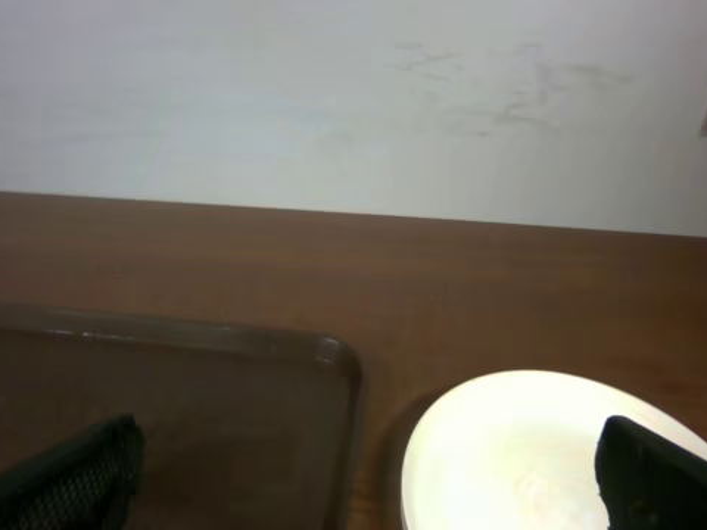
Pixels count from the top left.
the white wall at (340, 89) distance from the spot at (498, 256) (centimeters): 27
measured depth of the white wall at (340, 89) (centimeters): 57
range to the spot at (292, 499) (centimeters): 27
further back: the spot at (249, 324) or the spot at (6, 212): spot at (6, 212)
